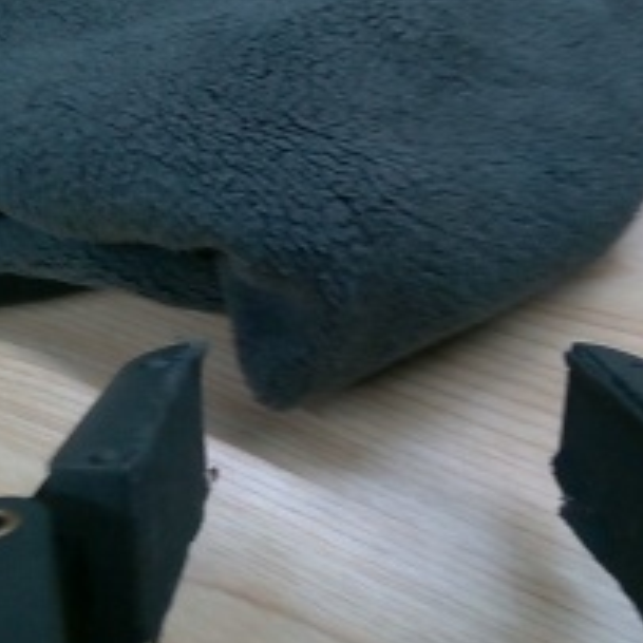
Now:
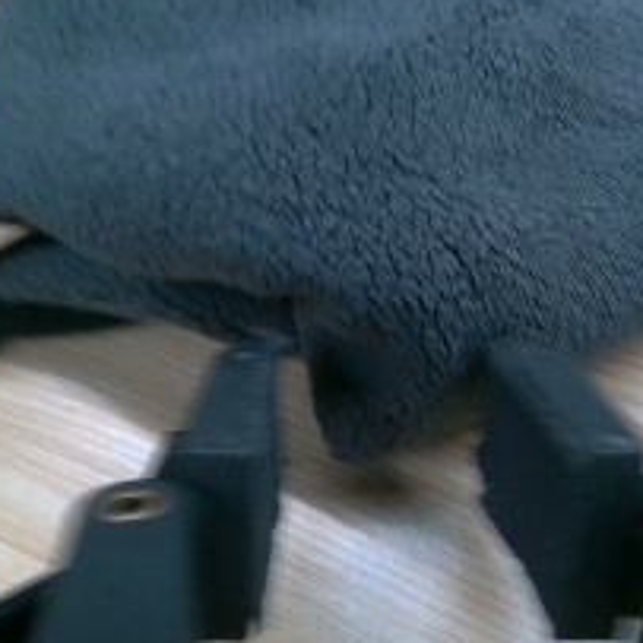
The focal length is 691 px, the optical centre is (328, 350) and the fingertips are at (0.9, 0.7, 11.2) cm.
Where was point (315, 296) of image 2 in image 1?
[218, 246]
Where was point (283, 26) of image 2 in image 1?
[196, 0]
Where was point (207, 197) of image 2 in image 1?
[117, 160]
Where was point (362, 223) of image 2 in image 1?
[257, 177]
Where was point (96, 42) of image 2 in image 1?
[23, 22]
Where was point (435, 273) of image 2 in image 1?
[326, 221]
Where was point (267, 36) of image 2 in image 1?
[180, 10]
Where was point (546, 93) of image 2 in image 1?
[444, 55]
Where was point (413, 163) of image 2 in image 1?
[309, 122]
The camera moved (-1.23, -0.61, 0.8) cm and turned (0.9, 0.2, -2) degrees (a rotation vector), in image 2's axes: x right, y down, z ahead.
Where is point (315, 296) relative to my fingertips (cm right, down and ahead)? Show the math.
In image 1: (218, 246)
Lens distortion: small
With the camera's turn undone = (218, 246) rotated by (-0.9, -0.2, 2) degrees = (219, 253)
Shift in x = 219 − 315 = -96 px
Pixels from centre = 219 − 328 = -109 px
Depth = (focal length × move right − pixels from centre × move ahead) / shift = (691 × (-1.23) − (-109) × 0.8) / (-96) = (-849.93 − (-87.2)) / (-96) = -762.73 / (-96) = 7.9 cm
Right of the camera = (x − centre x) × depth / focal length = (315 − 328) × 7.9 / 691 = -0.1 cm
Down from the camera = (y − centre y) × depth / focal length = (296 − 350) × 7.9 / 691 = -0.6 cm
From the fingertips = (right, down, depth) − fingertips = (-0.1, -0.6, 7.9) − (0.9, 0.7, 11.2) = (-1.0, -1.3, -3.3) cm
Would the fingertips close on that exact spot? no
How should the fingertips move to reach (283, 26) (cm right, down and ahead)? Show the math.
In image 1: (196, 0)
Lens distortion: small
With the camera's turn undone = (196, 0) rotated by (-0.9, -0.2, 2) degrees = (207, 9)
Shift in x = 207 − 283 = -76 px
Pixels from centre = 207 − 328 = -121 px
Depth = (focal length × move right − pixels from centre × move ahead) / shift = (691 × (-1.23) − (-121) × 0.8) / (-76) = (-849.93 − (-96.8)) / (-76) = -753.13 / (-76) = 9.9 cm
Right of the camera = (x − centre x) × depth / focal length = (283 − 328) × 9.9 / 691 = -0.6 cm
Down from the camera = (y − centre y) × depth / focal length = (26 − 350) × 9.9 / 691 = -4.6 cm
From the fingertips = (right, down, depth) − fingertips = (-0.6, -4.6, 9.9) − (0.9, 0.7, 11.2) = (-1.5, -5.3, -1.3) cm
Would the fingertips close on that exact spot? no
